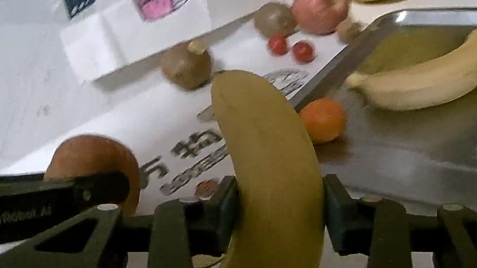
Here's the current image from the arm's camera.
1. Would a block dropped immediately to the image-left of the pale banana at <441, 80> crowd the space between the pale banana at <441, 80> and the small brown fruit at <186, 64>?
Yes.
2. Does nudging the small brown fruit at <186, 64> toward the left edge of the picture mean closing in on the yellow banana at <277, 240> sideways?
No.
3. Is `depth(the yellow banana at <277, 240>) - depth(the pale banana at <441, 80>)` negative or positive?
Negative.
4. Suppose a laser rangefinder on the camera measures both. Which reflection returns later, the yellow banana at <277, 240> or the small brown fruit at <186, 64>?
The small brown fruit.
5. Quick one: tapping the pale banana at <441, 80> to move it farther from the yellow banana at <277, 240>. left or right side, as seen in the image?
Left.
